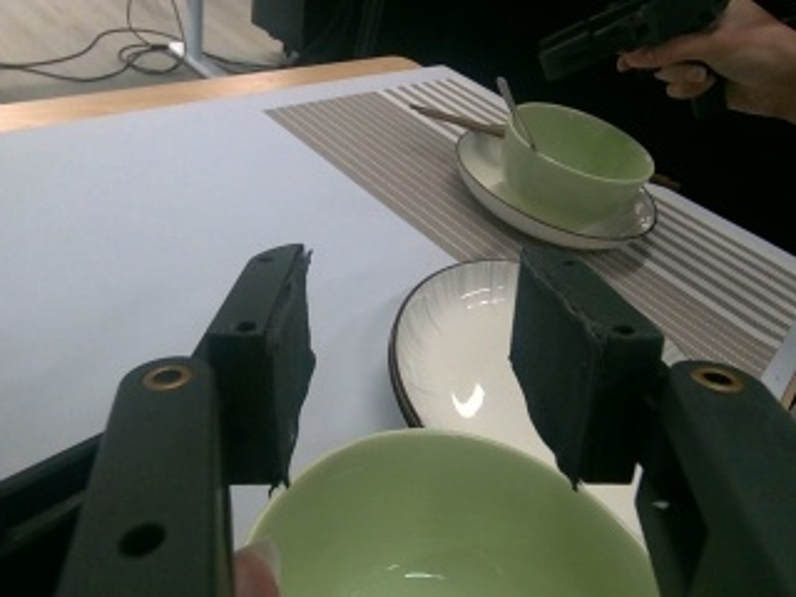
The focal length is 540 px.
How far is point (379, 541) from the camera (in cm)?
17.8
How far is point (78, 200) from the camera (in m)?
0.36
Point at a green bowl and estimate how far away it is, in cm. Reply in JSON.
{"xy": [426, 513], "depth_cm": 18.1}
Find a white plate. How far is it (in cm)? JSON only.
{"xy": [478, 148], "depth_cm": 49.5}
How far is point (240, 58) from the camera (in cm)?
221.3
